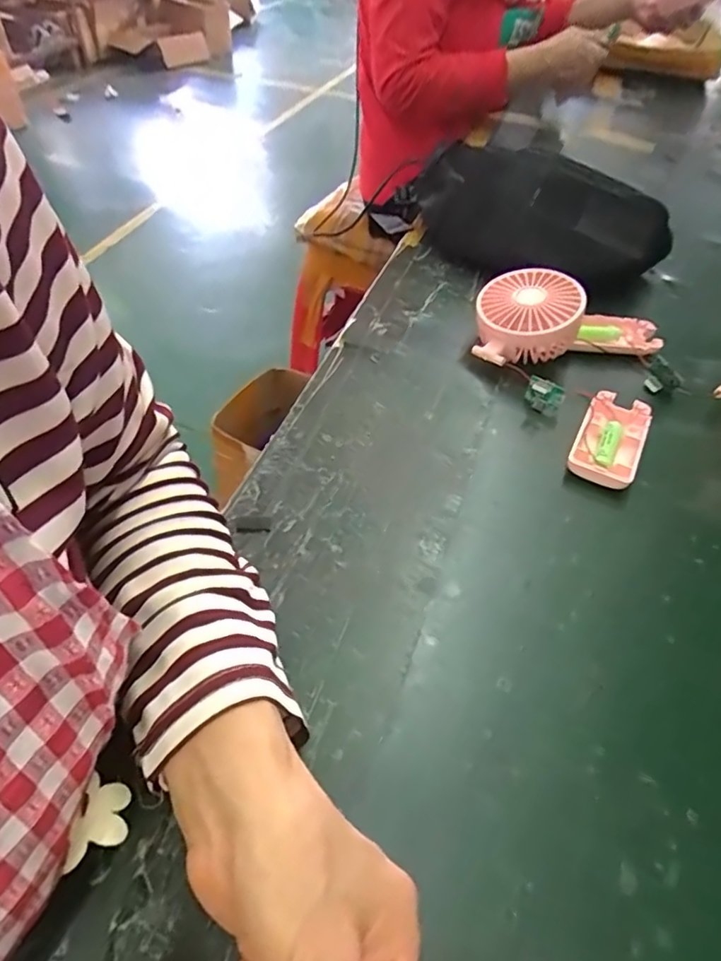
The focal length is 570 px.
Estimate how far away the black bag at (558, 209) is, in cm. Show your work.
Edge pixels: (416, 196), (673, 239)
Actual size: about 27.7 cm
Size in the image = sqrt((673 - 416)^2 + (239 - 196)^2) = 261 px
Distance = focal length * actual size / size in the image = 570 * 27.7 / 261 = 60.5 cm
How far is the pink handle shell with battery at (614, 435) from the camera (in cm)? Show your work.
Edge pixels: (615, 393), (588, 481)
Actual size: about 7.1 cm
Size in the image = sqrt((615 - 588)^2 + (481 - 393)^2) = 92 px
Distance = focal length * actual size / size in the image = 570 * 7.1 / 92 = 44.0 cm
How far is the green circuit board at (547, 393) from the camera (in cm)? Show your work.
Edge pixels: (525, 390), (562, 403)
Actual size: about 3.1 cm
Size in the image = sqrt((562 - 525)^2 + (403 - 390)^2) = 39 px
Distance = focal length * actual size / size in the image = 570 * 3.1 / 39 = 45.3 cm
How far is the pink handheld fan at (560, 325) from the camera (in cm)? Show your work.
Edge pixels: (471, 352), (663, 339)
Actual size: about 17.2 cm
Size in the image = sqrt((663 - 471)^2 + (352 - 339)^2) = 192 px
Distance = focal length * actual size / size in the image = 570 * 17.2 / 192 = 51.1 cm
